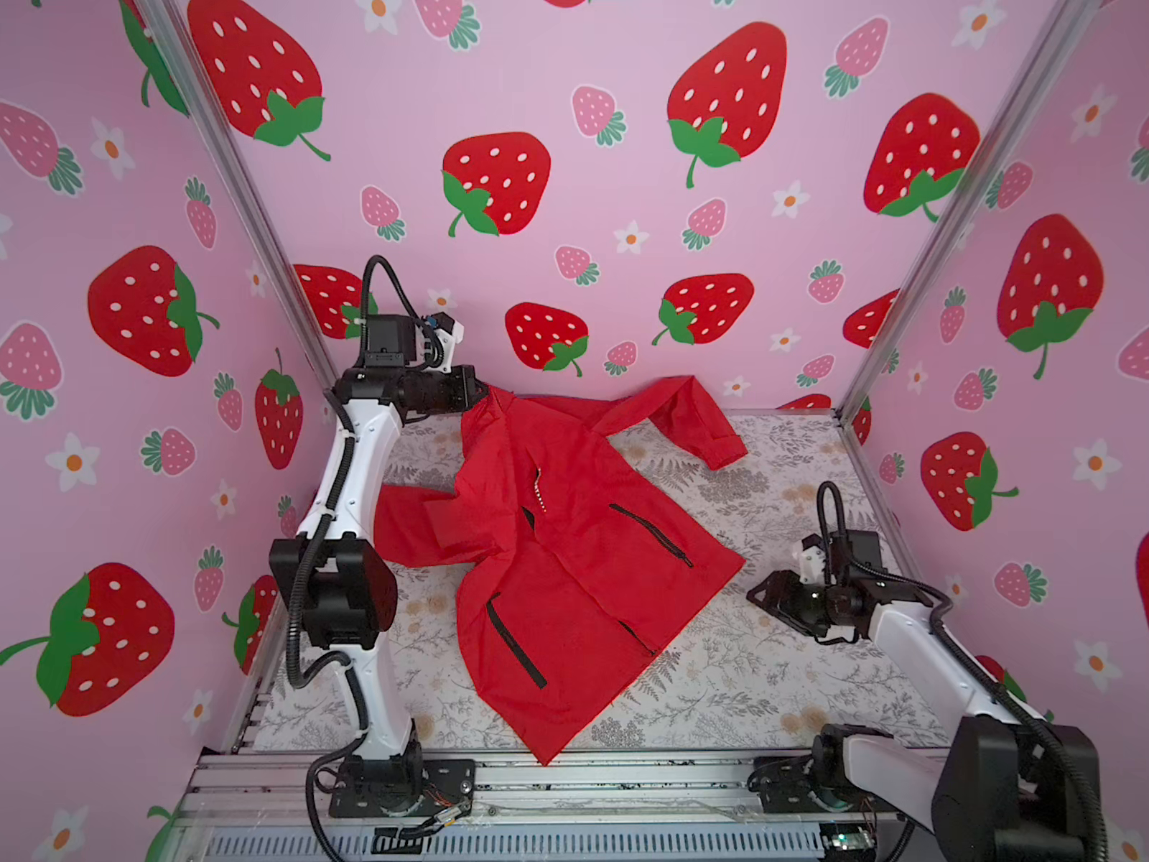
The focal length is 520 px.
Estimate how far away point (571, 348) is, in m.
1.125
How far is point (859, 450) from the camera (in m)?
1.229
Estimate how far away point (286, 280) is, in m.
0.969
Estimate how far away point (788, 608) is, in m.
0.769
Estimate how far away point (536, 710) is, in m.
0.816
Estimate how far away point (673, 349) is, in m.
1.137
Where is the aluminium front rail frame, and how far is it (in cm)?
(678, 806), 74.0 cm
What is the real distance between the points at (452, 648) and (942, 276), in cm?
110.3
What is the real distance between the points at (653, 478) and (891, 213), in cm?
63.4
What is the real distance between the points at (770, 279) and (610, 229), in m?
0.331
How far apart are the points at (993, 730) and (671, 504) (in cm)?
65.4
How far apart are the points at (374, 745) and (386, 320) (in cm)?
52.2
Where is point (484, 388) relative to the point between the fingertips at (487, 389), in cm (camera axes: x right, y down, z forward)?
-0.4, 0.0, -1.5
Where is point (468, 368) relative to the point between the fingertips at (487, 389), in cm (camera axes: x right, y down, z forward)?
-1.2, -1.6, -10.1
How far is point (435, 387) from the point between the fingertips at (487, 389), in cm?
13.5
